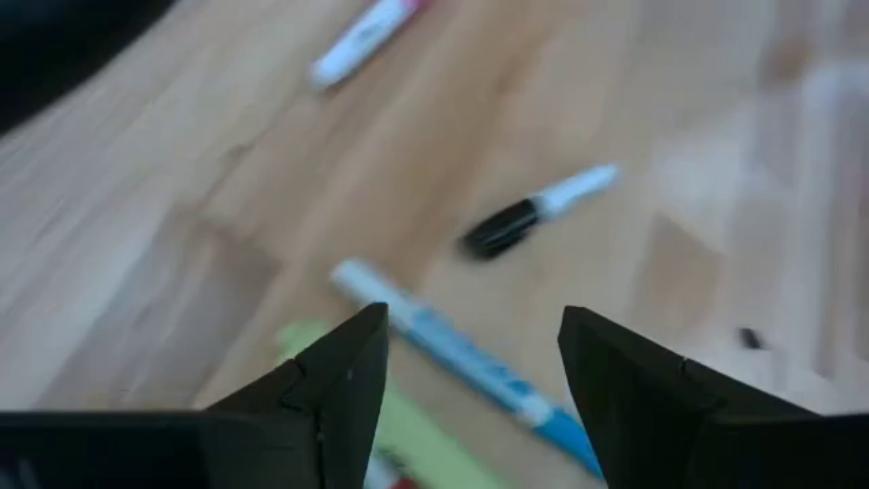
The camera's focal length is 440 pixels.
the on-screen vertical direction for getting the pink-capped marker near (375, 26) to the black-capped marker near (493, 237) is down
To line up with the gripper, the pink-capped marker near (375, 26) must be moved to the right in this image.
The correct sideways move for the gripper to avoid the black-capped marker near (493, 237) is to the left.
